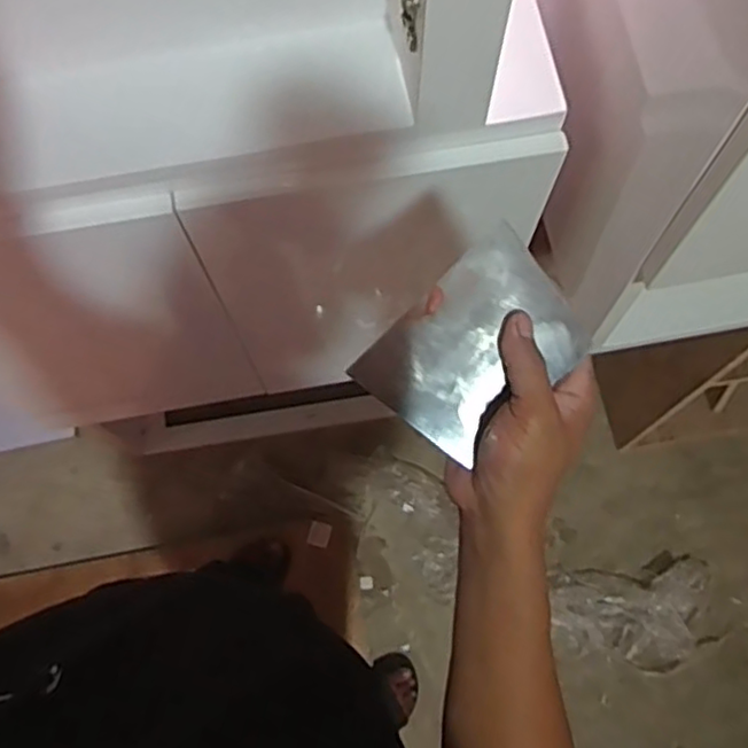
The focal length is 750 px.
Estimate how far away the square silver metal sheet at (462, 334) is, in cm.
42.1
